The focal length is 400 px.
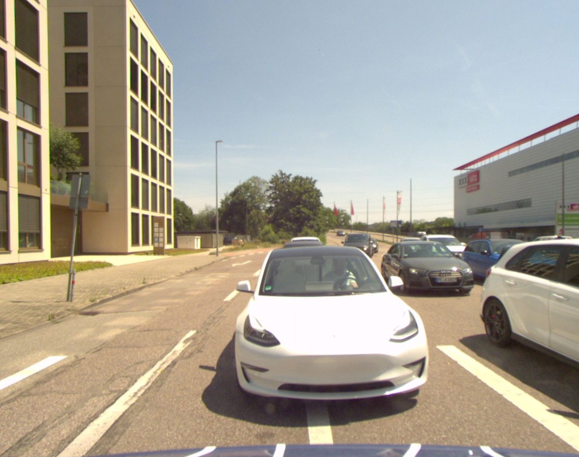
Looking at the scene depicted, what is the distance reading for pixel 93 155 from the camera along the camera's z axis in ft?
115

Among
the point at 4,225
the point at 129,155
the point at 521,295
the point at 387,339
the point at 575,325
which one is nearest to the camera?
the point at 387,339

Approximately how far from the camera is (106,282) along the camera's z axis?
15775 millimetres

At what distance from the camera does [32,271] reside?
56.0 feet

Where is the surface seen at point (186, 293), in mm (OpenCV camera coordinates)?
(-3372, 2159, 12855)

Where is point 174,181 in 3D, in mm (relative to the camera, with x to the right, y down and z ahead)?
(-14291, -5693, 49158)

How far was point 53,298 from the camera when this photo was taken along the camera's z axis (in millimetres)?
11627

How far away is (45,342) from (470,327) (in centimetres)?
777

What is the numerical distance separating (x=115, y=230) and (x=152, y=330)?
98.6ft

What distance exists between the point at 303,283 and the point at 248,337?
117 inches

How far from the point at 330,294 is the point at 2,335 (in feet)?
21.9

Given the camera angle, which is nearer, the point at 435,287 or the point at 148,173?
the point at 435,287

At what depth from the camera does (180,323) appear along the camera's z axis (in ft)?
27.3

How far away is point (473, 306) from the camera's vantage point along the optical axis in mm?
9190

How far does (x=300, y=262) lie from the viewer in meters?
5.49

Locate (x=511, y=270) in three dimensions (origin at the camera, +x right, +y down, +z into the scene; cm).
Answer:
(292, 56, 531)

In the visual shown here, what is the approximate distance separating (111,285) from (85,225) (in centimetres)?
2298

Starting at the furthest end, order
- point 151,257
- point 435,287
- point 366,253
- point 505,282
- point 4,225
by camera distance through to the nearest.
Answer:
point 151,257
point 366,253
point 4,225
point 435,287
point 505,282

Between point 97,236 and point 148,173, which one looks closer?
point 97,236

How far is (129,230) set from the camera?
115ft

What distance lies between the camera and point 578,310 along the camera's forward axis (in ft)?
12.6

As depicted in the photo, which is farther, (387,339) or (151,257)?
(151,257)

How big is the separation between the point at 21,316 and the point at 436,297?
10305 mm
